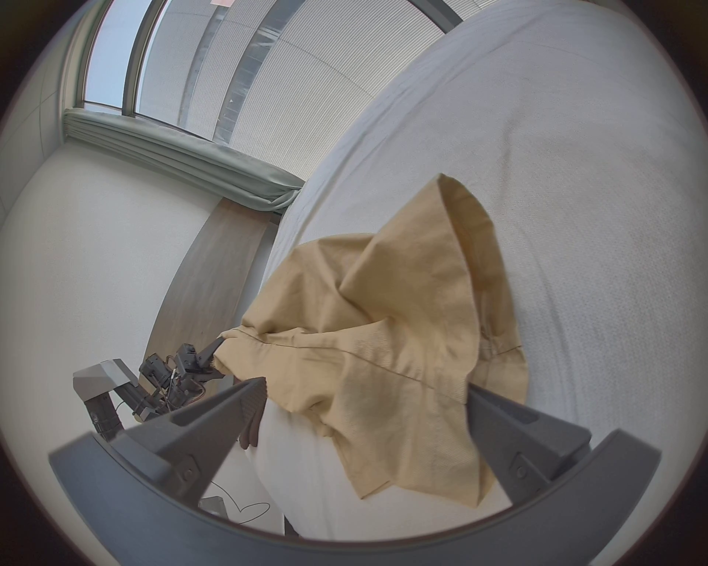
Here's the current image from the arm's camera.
Need the closer of the spot at pixel x=315, y=212 and the spot at pixel x=210, y=144 to the camera. the spot at pixel x=315, y=212
I'm trying to tell which is farther from the camera, the spot at pixel x=240, y=222 or the spot at pixel x=360, y=167. the spot at pixel x=240, y=222
What depth would a depth sensor at the camera report for the spot at pixel x=198, y=376? 27cm
